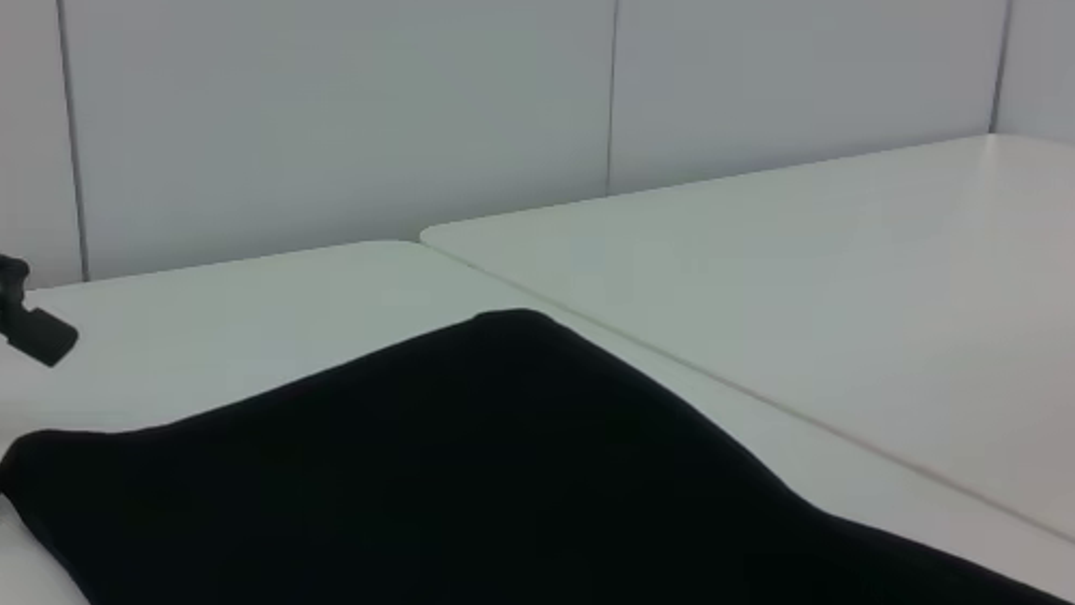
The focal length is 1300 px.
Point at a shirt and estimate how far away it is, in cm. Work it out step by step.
Position in the image: (571, 554)
Endpoints: (46, 549), (929, 549)
Size in pixels = 929 - 46 = 883 px
Physical size ≈ 30.4 cm
Depth = focal length × physical size / size in pixels = 1300 × 30.4 / 883 = 44.8 cm
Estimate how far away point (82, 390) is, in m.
0.612
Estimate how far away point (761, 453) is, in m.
0.535
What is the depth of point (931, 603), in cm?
41.6
